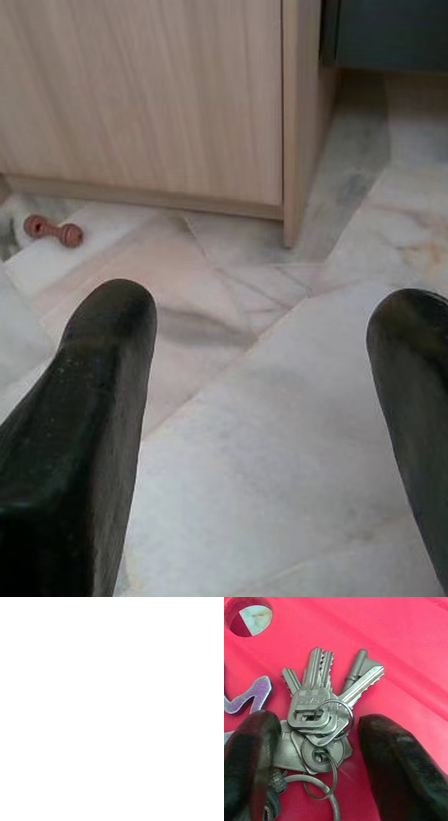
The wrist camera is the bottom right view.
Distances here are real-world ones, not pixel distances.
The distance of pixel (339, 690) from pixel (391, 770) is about 5.3 centimetres.
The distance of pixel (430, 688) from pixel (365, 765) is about 4.7 centimetres.
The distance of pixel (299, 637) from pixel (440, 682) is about 7.2 centimetres.
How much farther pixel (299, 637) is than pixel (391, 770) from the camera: 4.9 centimetres.
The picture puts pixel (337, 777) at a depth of 9.8 centimetres.
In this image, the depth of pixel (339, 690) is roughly 11.3 centimetres.
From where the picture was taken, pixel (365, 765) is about 9.1 centimetres away.
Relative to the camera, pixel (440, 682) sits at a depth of 10.9 centimetres.
